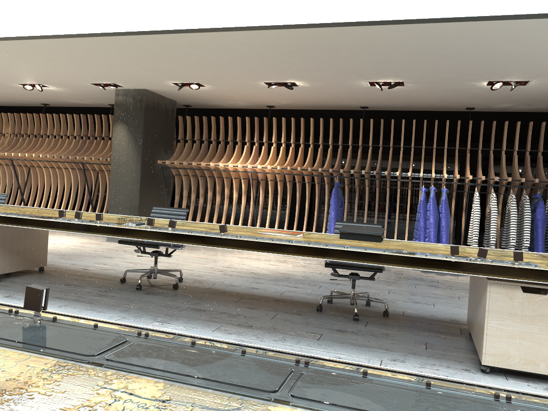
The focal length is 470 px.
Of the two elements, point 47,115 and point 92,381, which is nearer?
point 92,381

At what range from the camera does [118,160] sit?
8.57 m

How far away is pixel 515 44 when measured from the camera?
15.9 feet

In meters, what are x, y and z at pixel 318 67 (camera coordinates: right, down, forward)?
(0.59, -1.70, 6.24)

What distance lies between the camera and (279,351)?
115 centimetres

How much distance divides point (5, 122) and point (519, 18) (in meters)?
11.0

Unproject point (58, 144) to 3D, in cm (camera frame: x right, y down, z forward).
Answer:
(-475, -116, 1046)

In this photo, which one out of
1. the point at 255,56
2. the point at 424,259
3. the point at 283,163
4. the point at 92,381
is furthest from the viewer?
the point at 283,163

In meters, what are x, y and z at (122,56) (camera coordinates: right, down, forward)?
(-2.01, -1.87, 6.31)

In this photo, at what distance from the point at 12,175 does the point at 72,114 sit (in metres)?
2.98

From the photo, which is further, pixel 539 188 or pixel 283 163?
pixel 283 163

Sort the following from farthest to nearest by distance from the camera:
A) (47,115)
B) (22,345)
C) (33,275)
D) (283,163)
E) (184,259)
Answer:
(47,115)
(283,163)
(184,259)
(33,275)
(22,345)

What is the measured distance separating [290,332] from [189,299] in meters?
1.30

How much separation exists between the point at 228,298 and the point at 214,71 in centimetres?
348

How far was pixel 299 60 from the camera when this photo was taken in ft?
19.6

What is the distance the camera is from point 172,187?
388 inches

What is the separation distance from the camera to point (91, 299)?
444 cm

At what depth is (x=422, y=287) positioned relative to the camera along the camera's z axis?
241 inches

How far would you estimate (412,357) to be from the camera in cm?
341

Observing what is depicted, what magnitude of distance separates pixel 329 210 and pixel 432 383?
687 cm

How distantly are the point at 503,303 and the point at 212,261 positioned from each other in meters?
4.71

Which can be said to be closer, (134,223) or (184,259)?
(134,223)

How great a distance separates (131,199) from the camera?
8492mm
